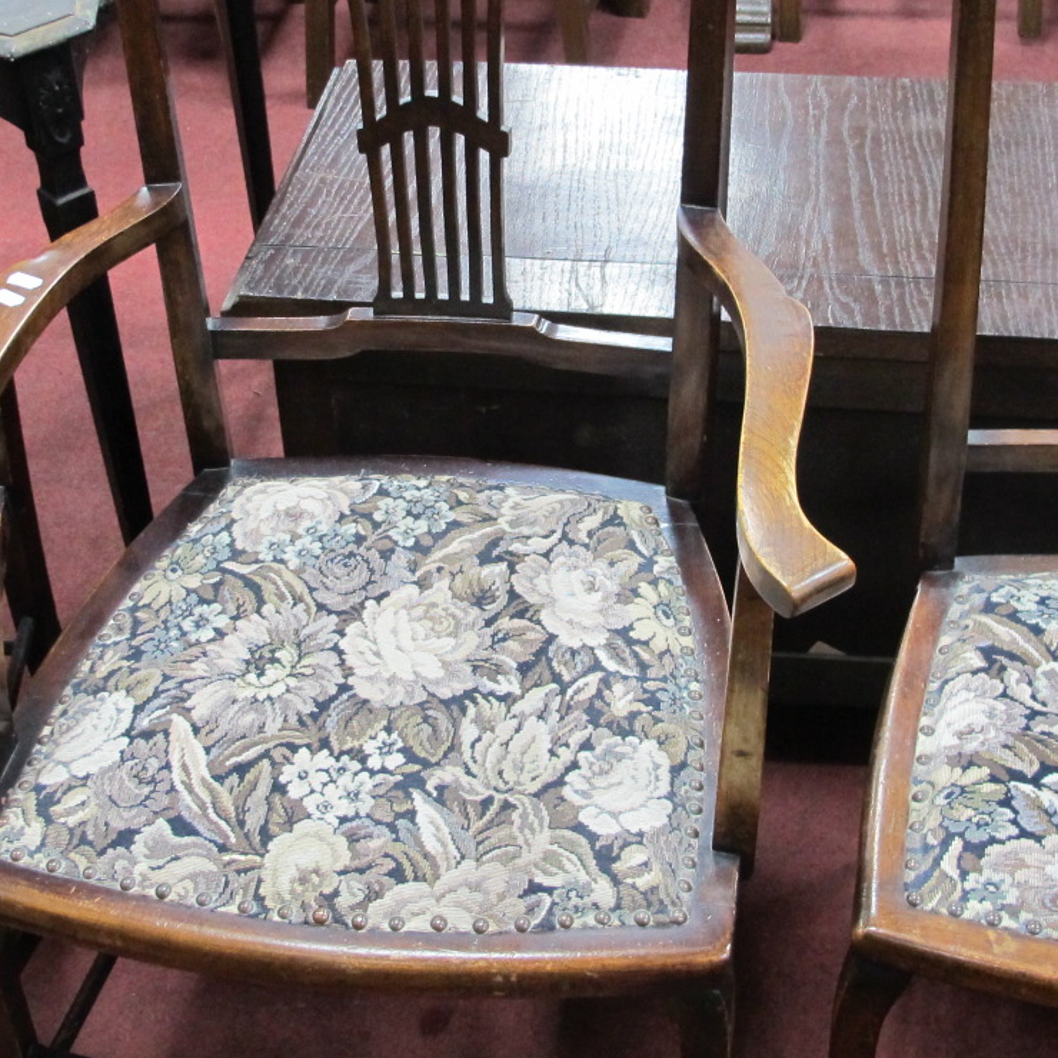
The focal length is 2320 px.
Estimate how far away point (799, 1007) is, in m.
1.952
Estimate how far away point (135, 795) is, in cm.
157.2
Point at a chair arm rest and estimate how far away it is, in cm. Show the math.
Pixel: (769, 422)
Edges: (719, 216), (801, 609)
Span in pixels = √((801 - 719)² + (609 - 216)²) = 401 px
Real span ≈ 25.9 cm
Depth = focal length × real span / span in pixels = 2320 × 25.9 / 401 = 149.8 cm
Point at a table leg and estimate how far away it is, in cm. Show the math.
Pixel: (95, 302)
Edges: (40, 50), (136, 531)
Span in pixels = √((136 - 40)² + (531 - 50)²) = 490 px
Real span ≈ 39.6 cm
Depth = focal length × real span / span in pixels = 2320 × 39.6 / 490 = 187.5 cm
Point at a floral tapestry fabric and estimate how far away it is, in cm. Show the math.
Pixel: (388, 717)
Edges: (37, 744), (704, 689)
Span in pixels = √((704 - 37)² + (744 - 689)²) = 669 px
Real span ≈ 46.5 cm
Depth = focal length × real span / span in pixels = 2320 × 46.5 / 669 = 161.3 cm
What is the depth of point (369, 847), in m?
1.540
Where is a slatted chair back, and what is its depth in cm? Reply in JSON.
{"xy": [442, 35], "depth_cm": 171.4}
